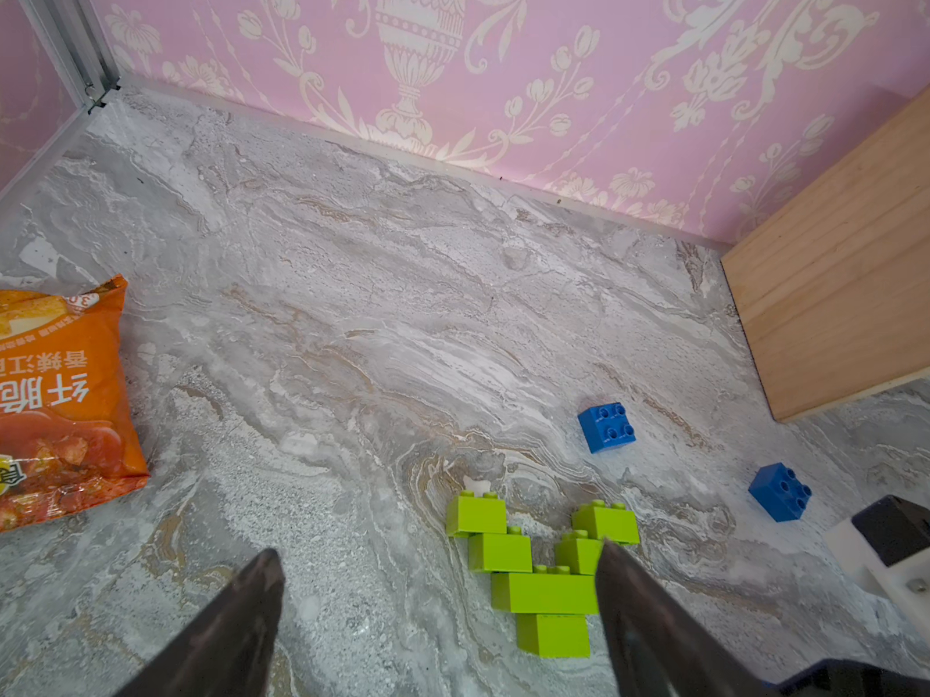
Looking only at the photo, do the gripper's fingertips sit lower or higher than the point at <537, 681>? higher
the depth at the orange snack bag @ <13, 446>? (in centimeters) 20.1cm
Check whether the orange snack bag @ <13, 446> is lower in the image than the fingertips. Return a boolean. false
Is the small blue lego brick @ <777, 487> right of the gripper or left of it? right
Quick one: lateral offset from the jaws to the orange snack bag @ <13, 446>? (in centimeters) left by 22.0cm
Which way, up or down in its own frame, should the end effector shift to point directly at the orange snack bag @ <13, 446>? down
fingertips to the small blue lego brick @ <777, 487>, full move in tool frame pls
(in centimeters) right by 27.9cm; down by 16.0cm; forward by 17.7cm
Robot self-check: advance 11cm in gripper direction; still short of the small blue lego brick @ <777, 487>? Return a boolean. true
